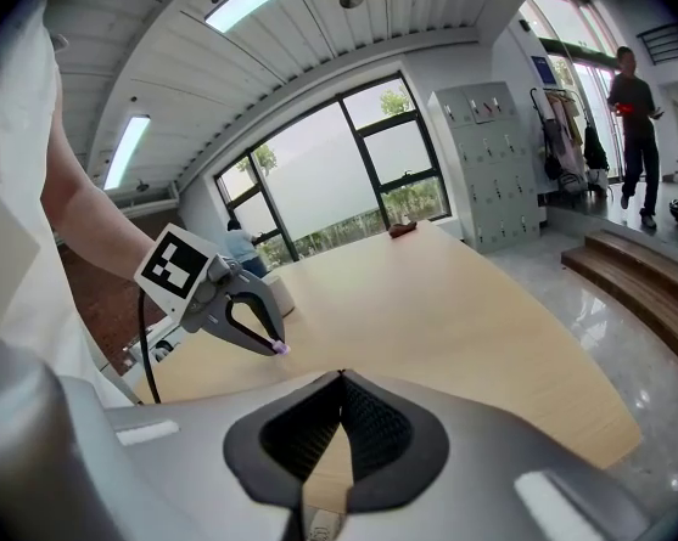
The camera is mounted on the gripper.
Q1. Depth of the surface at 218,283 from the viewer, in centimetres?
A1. 20.2 centimetres, roughly.

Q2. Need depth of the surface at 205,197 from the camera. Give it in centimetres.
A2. 285.5 centimetres or so.

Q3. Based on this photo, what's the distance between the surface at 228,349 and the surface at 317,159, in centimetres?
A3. Straight line: 274.7 centimetres.

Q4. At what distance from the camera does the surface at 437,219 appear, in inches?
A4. Its depth is about 90.9 inches.

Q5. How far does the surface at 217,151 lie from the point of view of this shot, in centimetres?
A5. About 234.4 centimetres.

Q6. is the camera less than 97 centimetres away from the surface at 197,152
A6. nope

